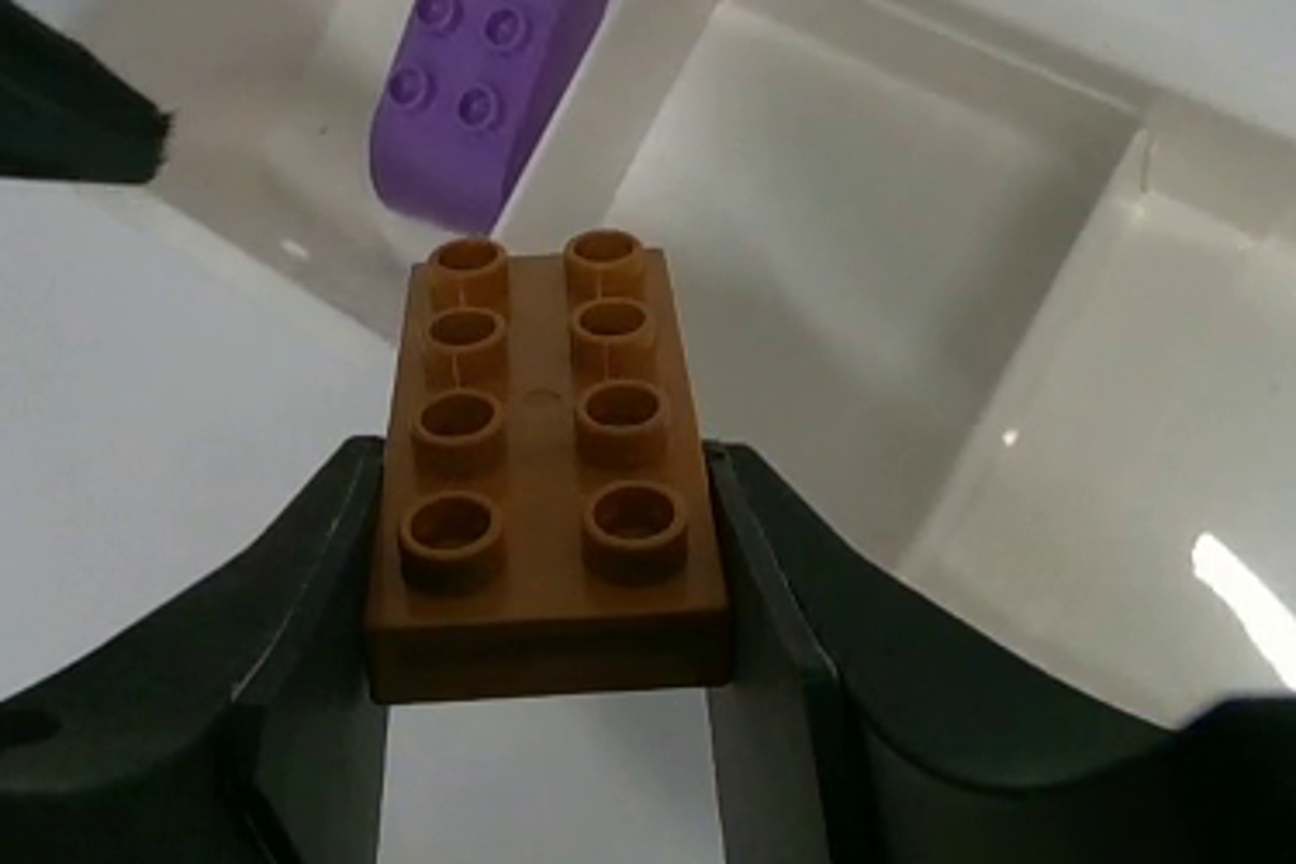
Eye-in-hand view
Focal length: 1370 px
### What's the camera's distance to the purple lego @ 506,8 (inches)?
10.3 in

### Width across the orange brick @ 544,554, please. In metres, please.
0.030 m

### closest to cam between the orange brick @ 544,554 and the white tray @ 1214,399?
the orange brick

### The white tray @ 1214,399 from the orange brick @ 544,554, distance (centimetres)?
15.3 cm

